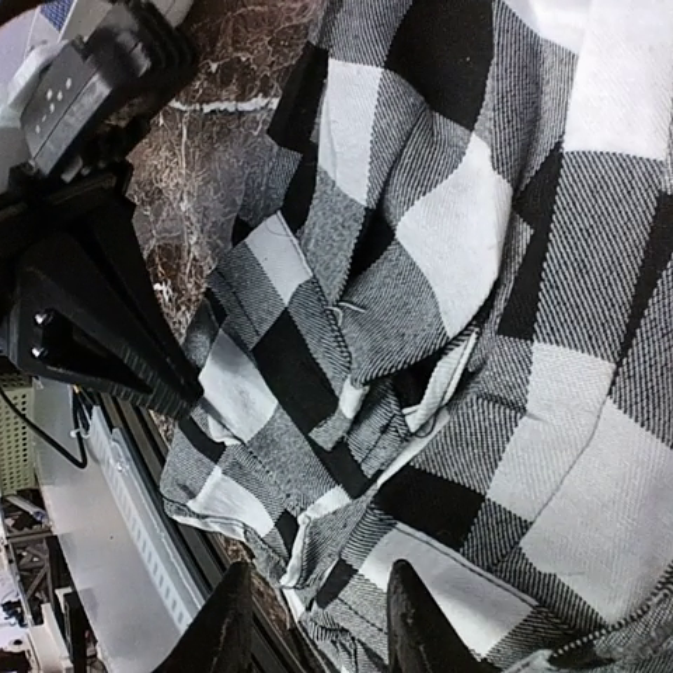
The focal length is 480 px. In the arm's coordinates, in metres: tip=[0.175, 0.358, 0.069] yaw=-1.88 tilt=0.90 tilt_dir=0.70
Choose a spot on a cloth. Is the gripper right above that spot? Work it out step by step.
Cloth: pixel (481, 342)
Spot straight below the gripper: (409, 537)
Offset right in the image: about 0.012 m
Offset up in the image: about 0.050 m
Image right, in the arm's axes = (cos(yaw), sin(yaw)) = (cos(-1.88), sin(-1.88)) = (-0.304, -0.953)
Image up, in the arm's axes = (-sin(yaw), cos(yaw)) = (0.953, -0.304)
Move = offset right * image right + offset up * image up = 0.012 * (-0.304, -0.953) + 0.050 * (0.953, -0.304) = (0.044, -0.027) m
Goal = tip + move = (0.175, 0.358) + (0.044, -0.027) = (0.219, 0.331) m
Distance to move = sqrt(0.044^2 + (-0.027)^2) = 0.052 m
Lined up (within 0.02 m)? 0.052 >= 0.02, so no
